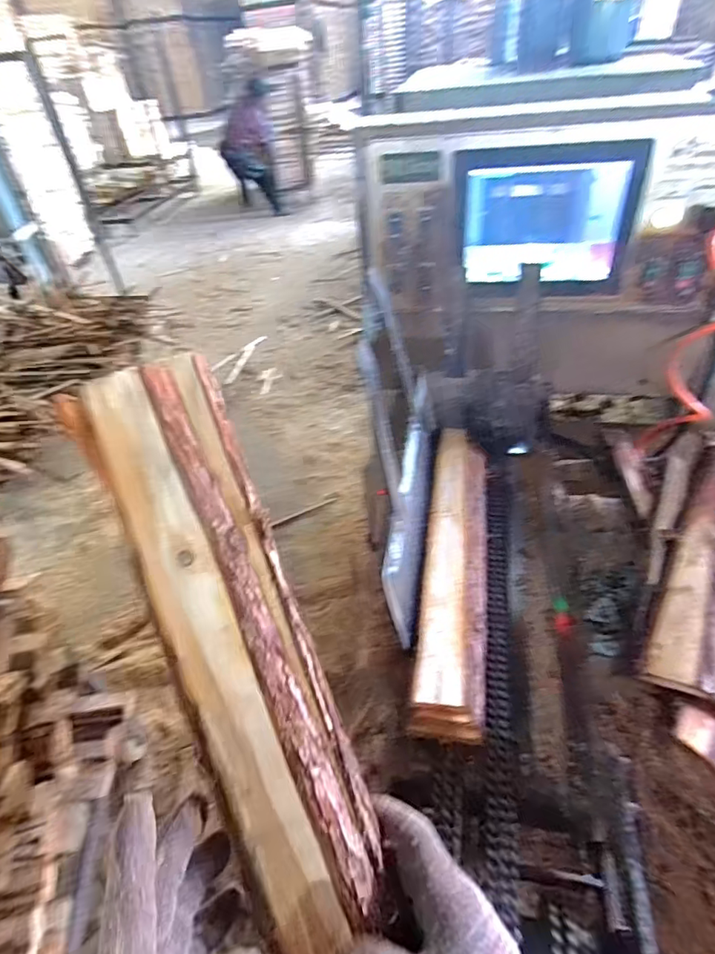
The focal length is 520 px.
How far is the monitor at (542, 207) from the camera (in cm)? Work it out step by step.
Edge pixels: (455, 196), (642, 196)
Real size ≈ 31.2 cm
Size in pixels = 642 - 455 = 187 px
Distance from the camera = focal length · real size / size in pixels = 520 · 31.2 / 187 = 86.8 cm
